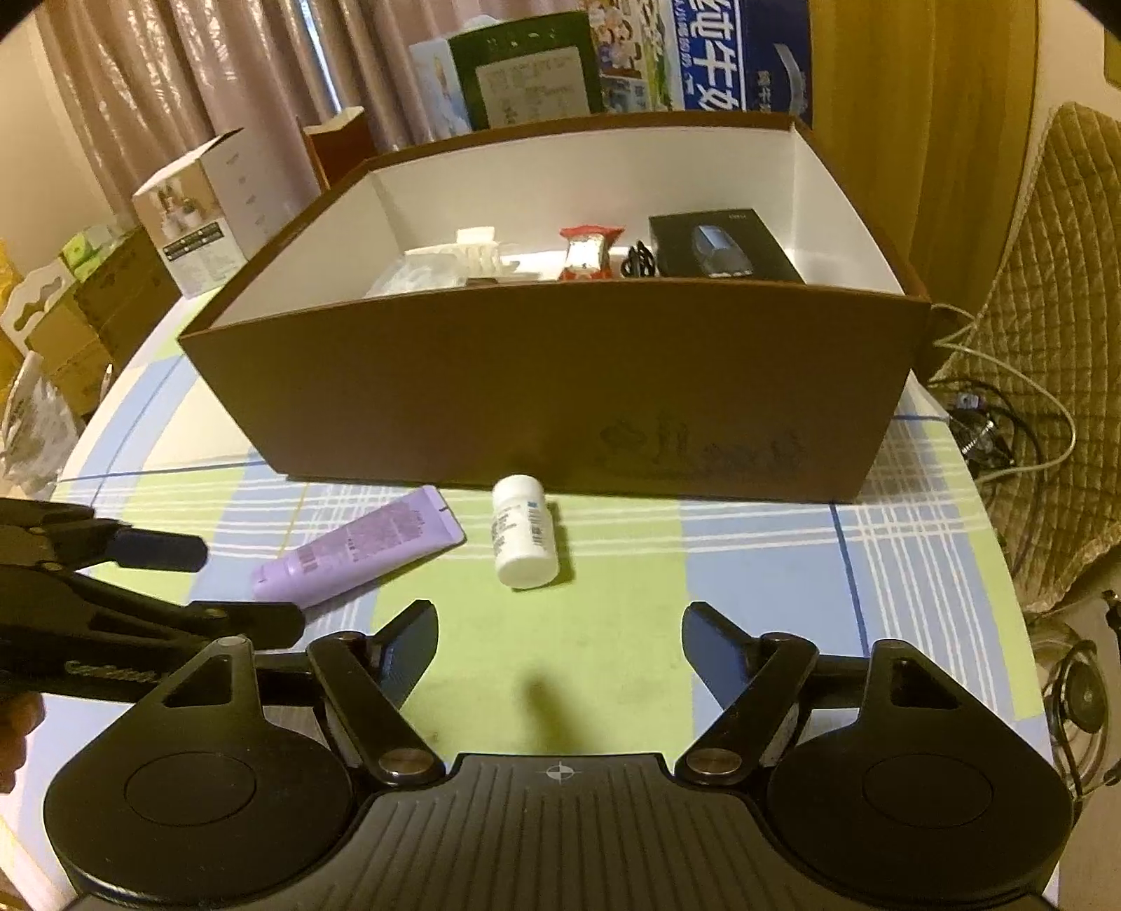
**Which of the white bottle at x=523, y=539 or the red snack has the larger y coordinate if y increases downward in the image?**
the white bottle

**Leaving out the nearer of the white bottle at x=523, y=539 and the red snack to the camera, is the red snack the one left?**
yes

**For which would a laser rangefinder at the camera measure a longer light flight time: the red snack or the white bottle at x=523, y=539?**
the red snack

